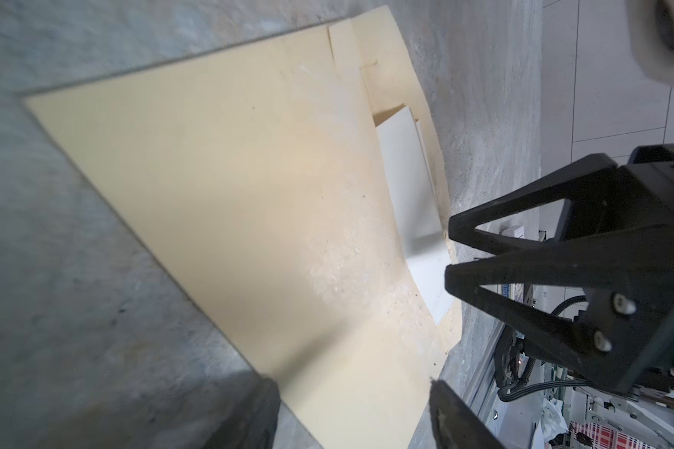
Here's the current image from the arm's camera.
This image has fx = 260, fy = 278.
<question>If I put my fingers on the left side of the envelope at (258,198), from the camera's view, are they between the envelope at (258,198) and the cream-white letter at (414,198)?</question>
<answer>no</answer>
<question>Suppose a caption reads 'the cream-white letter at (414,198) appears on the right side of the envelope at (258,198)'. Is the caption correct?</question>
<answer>yes</answer>
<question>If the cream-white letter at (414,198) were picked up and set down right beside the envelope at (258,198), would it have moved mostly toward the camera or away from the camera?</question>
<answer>toward the camera</answer>
